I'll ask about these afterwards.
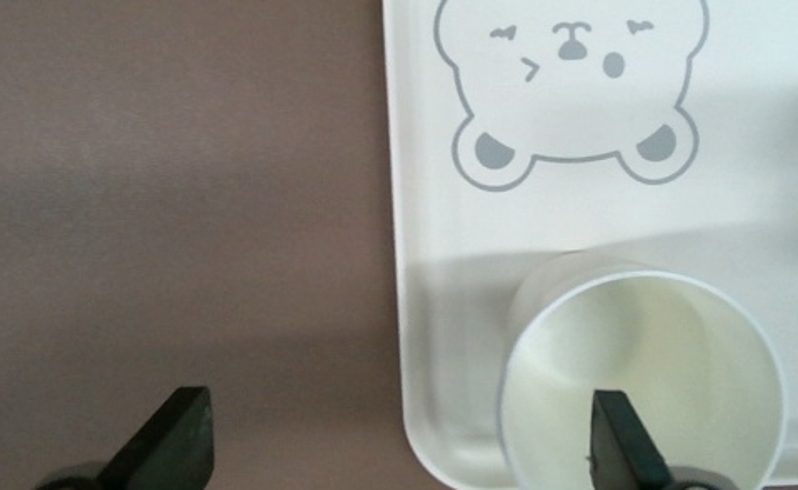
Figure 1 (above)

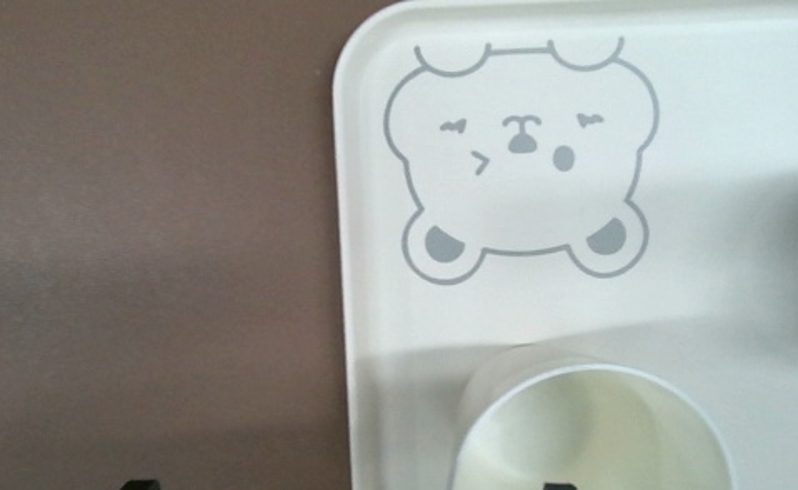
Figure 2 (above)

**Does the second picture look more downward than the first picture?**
No

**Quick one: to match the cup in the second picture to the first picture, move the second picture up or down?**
Up

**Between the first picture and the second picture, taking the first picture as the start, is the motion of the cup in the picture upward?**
No

